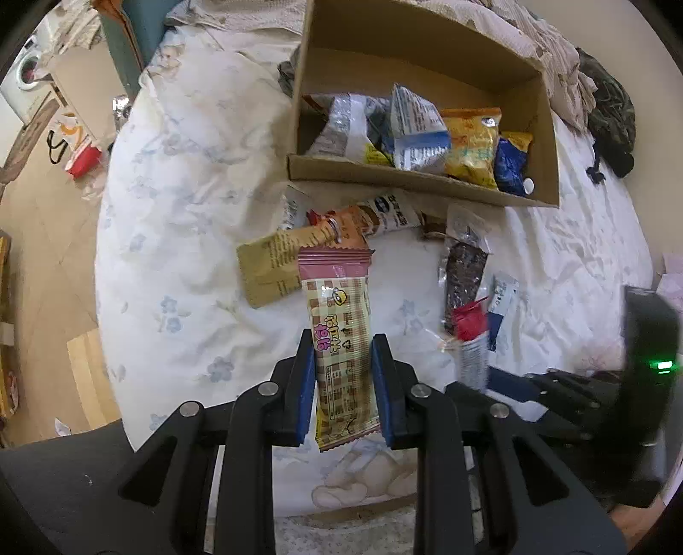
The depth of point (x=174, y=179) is 8 in.
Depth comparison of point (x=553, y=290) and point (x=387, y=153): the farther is point (x=553, y=290).
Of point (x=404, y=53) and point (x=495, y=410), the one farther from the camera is point (x=404, y=53).
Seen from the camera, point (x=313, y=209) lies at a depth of 9 in.
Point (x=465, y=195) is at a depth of 9 in.
